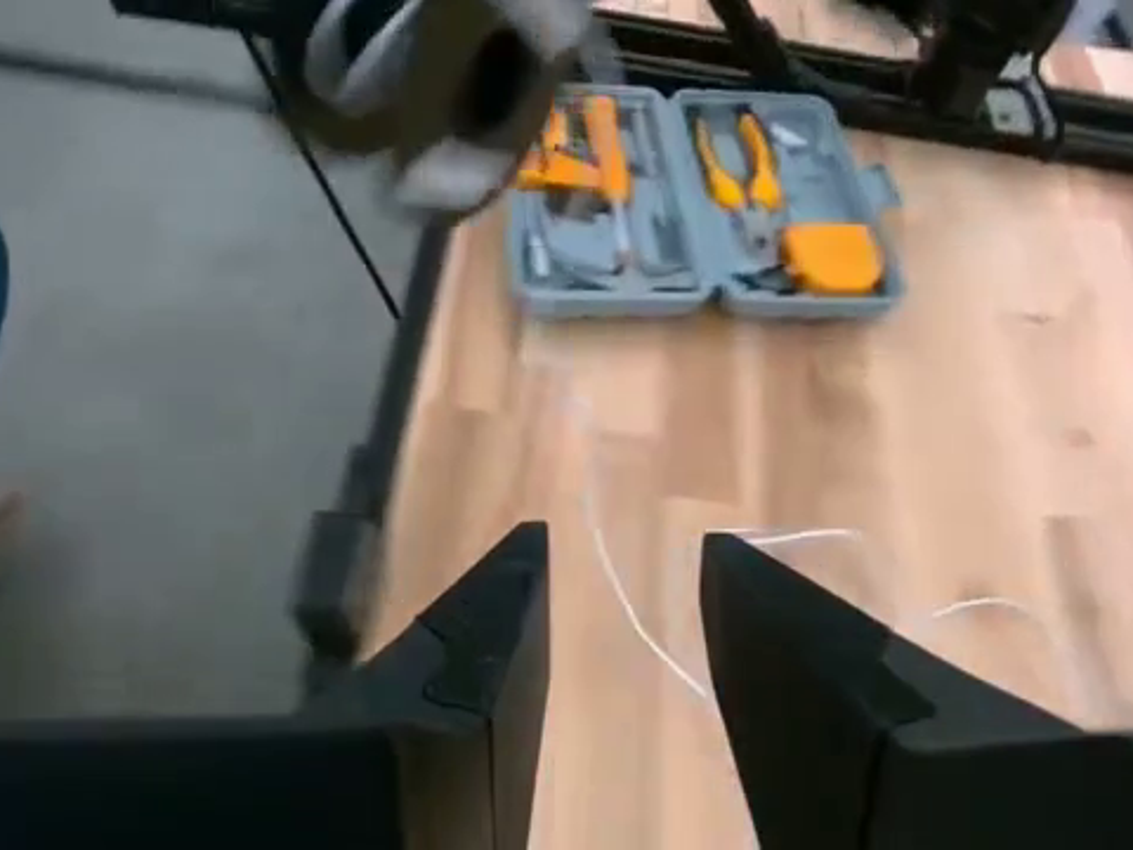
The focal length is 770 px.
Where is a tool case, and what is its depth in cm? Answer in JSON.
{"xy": [692, 267], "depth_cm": 46.5}
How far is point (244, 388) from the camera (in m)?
1.256
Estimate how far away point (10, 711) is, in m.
0.980
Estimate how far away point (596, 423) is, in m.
0.427
